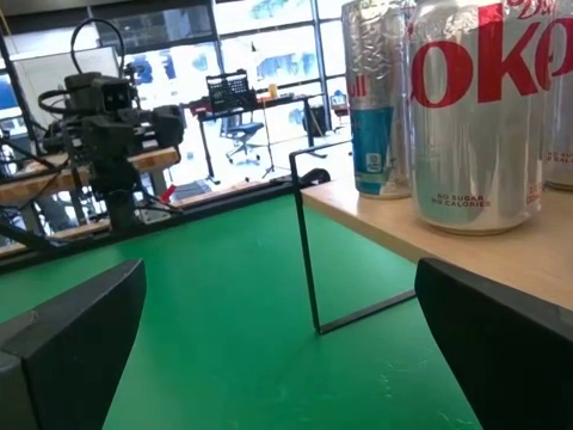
hand-cam up/down offset from the gripper's centerline to the silver cola can near (479, 65)	58 millimeters up.
forward reach from fingertips to the silver cola can near (479, 65)	85 millimeters.
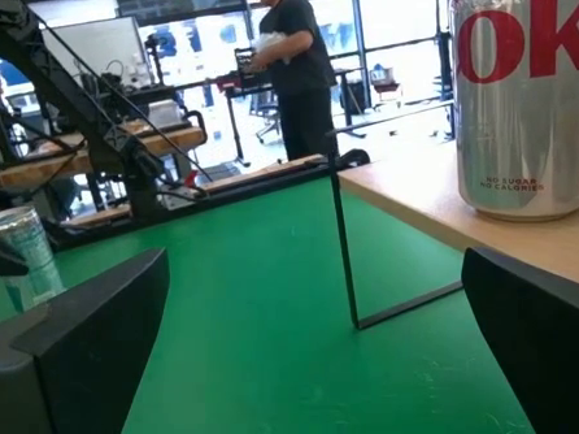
hand-cam up/down offset from the gripper's centerline to the silver cola can near (531, 26)	62 millimeters up.
forward reach from fingertips to the silver cola can near (531, 26)	85 millimeters.
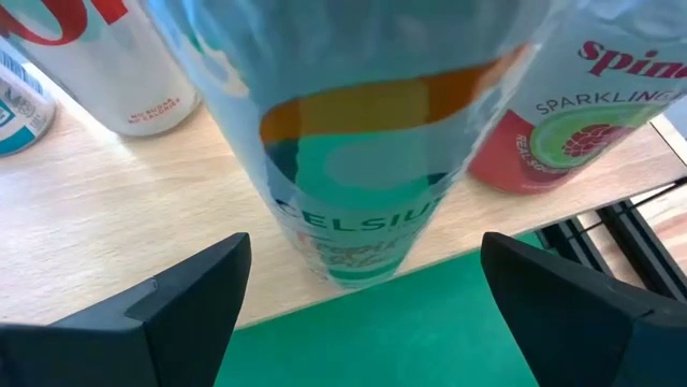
hand-cam up/down offset from the gripper's centerline to the Raspberry Lime can near (604, 76)	52 millimeters up.
forward reach from fingertips to the Raspberry Lime can near (604, 76)	8 millimeters.
